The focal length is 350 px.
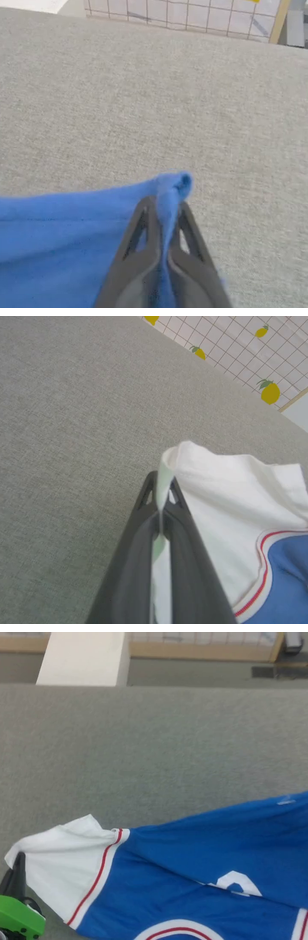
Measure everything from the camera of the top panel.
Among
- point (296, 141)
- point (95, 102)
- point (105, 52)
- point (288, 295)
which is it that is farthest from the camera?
point (105, 52)

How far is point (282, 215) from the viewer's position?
210 millimetres

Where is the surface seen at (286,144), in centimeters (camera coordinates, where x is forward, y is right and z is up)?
(24.7, 9.3, 0.6)

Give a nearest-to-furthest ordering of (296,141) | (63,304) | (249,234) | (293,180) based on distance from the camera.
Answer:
(63,304) → (249,234) → (293,180) → (296,141)

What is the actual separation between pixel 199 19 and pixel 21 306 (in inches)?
31.38

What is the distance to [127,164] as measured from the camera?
0.232 meters

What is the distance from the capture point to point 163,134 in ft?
0.822

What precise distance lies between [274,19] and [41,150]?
70.9 centimetres

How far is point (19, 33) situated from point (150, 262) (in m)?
0.323

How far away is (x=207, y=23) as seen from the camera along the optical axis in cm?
83.6

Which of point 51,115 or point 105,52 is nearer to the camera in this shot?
point 51,115

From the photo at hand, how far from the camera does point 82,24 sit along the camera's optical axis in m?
0.360

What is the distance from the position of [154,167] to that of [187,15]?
27.34 inches

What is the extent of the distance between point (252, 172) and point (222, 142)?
0.030 m

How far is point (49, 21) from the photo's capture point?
1.182ft

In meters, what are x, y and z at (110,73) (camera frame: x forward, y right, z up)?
(0.298, -0.036, 0.067)

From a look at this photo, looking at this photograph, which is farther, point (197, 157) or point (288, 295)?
point (197, 157)

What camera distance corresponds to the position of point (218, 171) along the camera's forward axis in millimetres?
230

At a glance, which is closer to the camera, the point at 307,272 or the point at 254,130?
the point at 307,272

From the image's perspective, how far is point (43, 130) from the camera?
0.251 meters

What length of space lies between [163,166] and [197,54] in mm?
138

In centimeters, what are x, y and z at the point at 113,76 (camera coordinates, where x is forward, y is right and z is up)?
(29.5, -3.3, 6.3)

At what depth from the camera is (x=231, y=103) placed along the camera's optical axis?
275 mm
